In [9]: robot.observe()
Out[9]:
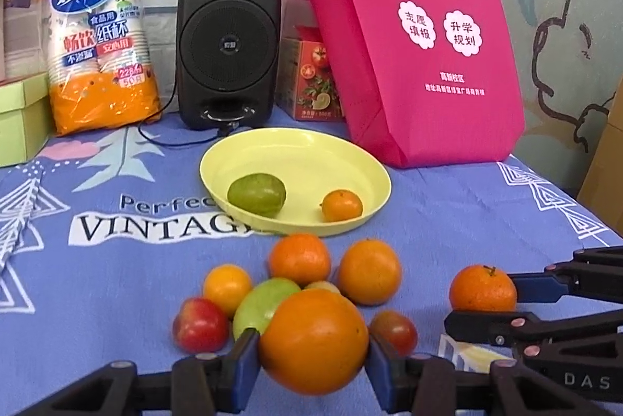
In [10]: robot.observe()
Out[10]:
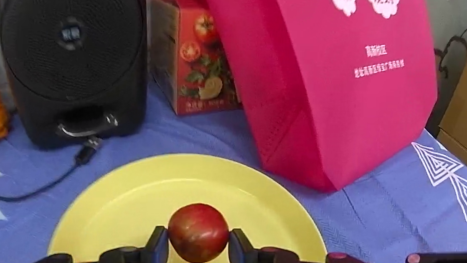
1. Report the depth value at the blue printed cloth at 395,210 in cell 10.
25.0 centimeters
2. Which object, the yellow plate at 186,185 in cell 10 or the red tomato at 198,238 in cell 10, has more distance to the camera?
the yellow plate
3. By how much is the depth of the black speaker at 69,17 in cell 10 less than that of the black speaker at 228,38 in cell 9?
19.9 centimeters
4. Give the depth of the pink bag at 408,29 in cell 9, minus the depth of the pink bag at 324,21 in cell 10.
20.7 centimeters
